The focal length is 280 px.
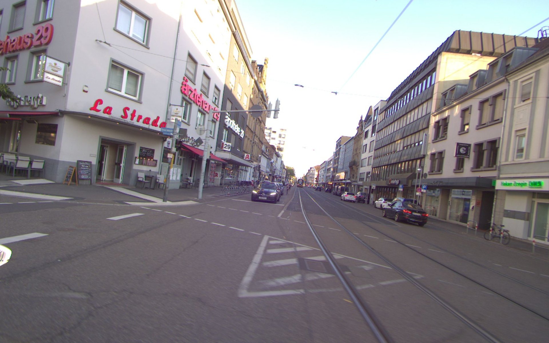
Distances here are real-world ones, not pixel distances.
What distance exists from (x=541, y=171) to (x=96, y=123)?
82.3ft

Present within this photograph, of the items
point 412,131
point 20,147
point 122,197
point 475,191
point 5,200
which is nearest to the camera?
point 5,200

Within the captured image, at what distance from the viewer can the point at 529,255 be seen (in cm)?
1194

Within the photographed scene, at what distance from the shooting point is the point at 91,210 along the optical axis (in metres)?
7.89

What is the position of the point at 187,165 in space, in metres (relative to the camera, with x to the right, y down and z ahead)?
(-7.06, -1.04, 22.50)

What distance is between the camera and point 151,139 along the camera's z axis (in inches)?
672

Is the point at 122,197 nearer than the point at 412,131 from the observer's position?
Yes

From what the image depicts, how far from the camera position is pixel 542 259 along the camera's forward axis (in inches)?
444

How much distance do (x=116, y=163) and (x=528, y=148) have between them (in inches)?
1025

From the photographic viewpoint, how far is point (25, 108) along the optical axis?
15080 mm

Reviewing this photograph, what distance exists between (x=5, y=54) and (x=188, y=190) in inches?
516

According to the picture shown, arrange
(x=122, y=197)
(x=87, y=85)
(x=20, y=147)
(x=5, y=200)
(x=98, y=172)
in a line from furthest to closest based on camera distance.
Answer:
(x=98, y=172) → (x=20, y=147) → (x=87, y=85) → (x=122, y=197) → (x=5, y=200)

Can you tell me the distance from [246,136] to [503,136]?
3228cm

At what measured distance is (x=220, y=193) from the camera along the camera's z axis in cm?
2217

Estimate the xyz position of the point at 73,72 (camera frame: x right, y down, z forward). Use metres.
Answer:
(-9.41, -4.77, 13.12)

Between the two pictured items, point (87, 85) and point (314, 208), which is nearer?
point (87, 85)

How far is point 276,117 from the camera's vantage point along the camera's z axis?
644 inches

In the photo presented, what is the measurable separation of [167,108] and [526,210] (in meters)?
23.3

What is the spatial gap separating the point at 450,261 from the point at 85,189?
13717 millimetres

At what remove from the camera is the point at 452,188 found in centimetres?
2609

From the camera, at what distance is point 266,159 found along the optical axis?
74812 mm

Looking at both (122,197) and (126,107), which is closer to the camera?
(122,197)

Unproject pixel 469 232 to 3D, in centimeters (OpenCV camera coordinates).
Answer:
(1229, 328, 1794)
